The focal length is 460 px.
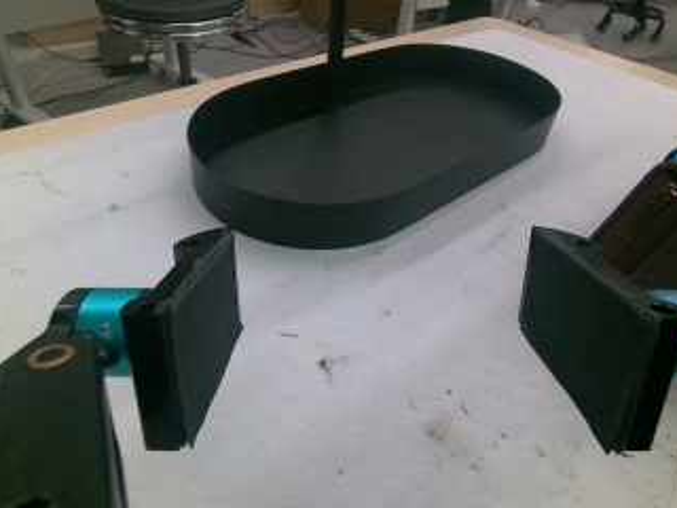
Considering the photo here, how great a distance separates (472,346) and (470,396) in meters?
0.026

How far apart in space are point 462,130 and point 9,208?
1.010ft

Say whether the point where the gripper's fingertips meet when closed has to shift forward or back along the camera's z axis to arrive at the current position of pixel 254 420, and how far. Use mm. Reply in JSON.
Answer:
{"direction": "forward", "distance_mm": 59}

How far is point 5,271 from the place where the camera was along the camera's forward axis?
21.7 cm

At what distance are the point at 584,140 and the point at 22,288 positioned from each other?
388 millimetres

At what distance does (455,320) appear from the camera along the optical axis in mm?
215

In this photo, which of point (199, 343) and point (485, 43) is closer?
point (199, 343)

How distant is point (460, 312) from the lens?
22.0cm

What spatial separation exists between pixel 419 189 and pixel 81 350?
20.6 centimetres

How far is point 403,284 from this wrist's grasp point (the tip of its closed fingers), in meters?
0.119

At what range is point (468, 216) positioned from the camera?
0.906ft

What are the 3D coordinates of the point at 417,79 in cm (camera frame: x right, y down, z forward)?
(7.2, -15.9, 41.6)

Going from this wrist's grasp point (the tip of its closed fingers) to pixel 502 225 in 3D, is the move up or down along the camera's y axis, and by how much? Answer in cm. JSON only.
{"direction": "up", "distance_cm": 2.4}

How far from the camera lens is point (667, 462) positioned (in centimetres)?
17.1

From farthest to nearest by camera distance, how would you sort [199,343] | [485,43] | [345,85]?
[485,43] → [345,85] → [199,343]

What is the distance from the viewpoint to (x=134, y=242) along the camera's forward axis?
0.783ft

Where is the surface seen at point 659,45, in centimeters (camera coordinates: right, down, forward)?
(198.2, -128.8, 280.2)

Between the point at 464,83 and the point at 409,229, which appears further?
the point at 464,83

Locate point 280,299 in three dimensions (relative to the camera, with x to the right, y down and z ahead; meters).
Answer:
(-0.027, 0.021, 0.217)

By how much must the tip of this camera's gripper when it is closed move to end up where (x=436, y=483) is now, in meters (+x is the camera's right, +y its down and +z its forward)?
(0.024, 0.073, 0.046)

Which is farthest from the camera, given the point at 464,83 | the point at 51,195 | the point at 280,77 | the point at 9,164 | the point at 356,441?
the point at 464,83

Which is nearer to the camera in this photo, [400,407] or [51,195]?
[400,407]

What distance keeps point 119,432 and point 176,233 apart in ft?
0.363

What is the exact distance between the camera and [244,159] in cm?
30.4

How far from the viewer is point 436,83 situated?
41.9 centimetres

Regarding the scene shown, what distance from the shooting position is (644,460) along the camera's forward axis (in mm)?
171

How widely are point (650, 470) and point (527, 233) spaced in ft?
0.445
